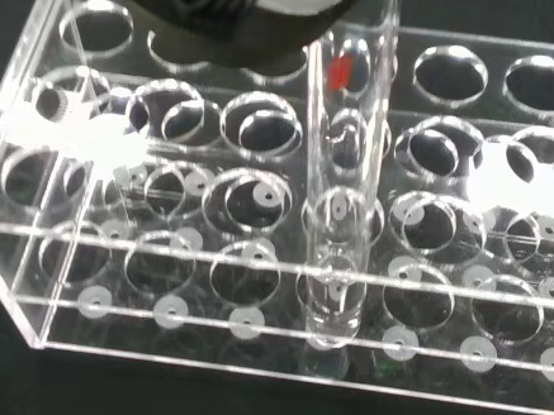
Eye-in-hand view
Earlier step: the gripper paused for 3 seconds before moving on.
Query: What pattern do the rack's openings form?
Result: Rows of round holes
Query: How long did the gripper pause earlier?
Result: 3 seconds
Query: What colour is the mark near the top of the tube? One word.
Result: Red
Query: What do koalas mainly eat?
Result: Eucalyptus leaves
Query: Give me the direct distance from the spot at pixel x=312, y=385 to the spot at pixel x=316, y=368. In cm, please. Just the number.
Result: 0.5
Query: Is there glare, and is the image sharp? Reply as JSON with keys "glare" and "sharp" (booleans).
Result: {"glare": true, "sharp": false}
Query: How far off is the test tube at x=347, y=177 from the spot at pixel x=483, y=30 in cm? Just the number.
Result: 17.3
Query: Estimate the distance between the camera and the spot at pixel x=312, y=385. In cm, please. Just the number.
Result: 23.3
